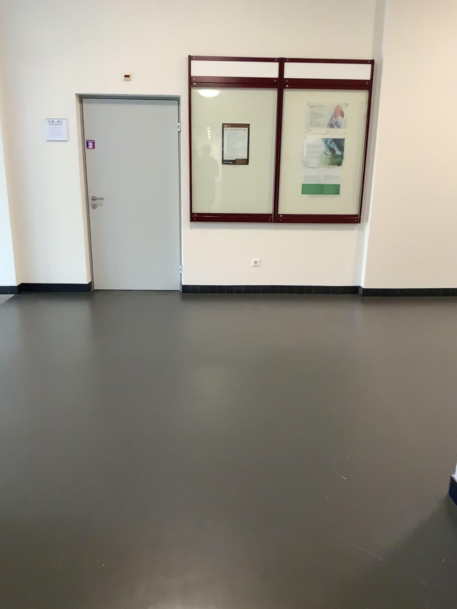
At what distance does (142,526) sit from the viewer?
2035 millimetres

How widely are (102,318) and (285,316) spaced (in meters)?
1.71

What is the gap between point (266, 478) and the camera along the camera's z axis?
2.36 metres

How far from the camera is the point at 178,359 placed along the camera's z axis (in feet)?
12.4

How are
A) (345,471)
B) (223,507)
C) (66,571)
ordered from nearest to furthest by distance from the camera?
(66,571) < (223,507) < (345,471)

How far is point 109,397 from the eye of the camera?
313 centimetres

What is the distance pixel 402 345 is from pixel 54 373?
8.75ft

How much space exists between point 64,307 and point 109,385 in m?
1.89

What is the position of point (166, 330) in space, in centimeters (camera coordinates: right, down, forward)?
(-54, 24, 436)

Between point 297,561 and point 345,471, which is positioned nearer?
point 297,561

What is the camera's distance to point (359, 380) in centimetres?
344

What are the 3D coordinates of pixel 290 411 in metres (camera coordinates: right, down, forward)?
(0.36, 0.64, 3.00)

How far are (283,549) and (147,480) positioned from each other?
710 mm

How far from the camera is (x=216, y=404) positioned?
10.1 ft

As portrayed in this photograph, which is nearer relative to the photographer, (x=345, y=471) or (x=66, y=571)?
(x=66, y=571)

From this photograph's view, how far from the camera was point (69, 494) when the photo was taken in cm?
222

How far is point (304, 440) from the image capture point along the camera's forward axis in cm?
269

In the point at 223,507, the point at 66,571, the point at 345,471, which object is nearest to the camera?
the point at 66,571

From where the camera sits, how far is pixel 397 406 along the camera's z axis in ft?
10.1

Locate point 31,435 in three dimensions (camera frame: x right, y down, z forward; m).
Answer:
(-1.05, 0.70, 2.68)

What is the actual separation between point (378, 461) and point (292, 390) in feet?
2.87

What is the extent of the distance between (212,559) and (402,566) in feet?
2.29

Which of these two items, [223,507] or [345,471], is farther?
[345,471]
